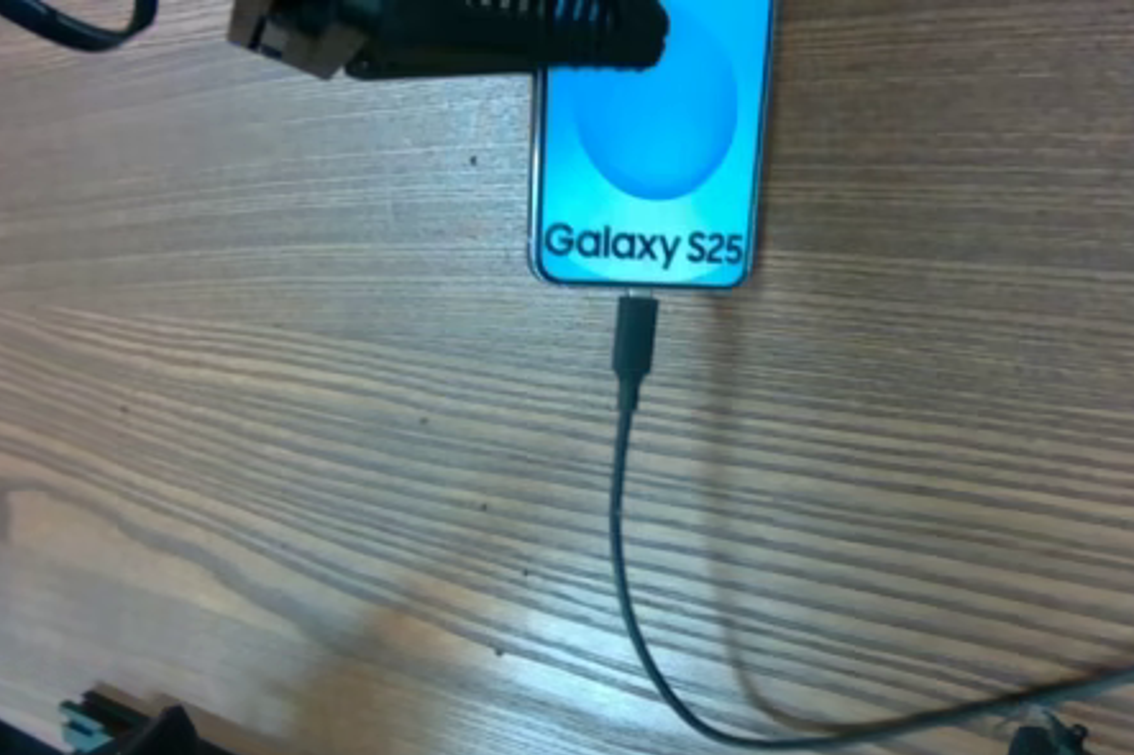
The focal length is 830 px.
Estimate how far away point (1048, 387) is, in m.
0.228
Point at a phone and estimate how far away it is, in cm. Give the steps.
Location: (646, 167)
Edge pixels: (536, 136), (761, 146)
Size in pixels = √((761 - 536)² + (146 - 136)²) = 225 px
True size ≈ 6.7 cm
Depth = focal length · true size / size in pixels = 830 · 6.7 / 225 = 24.7 cm
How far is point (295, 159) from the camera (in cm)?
34.1
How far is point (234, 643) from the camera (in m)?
0.428
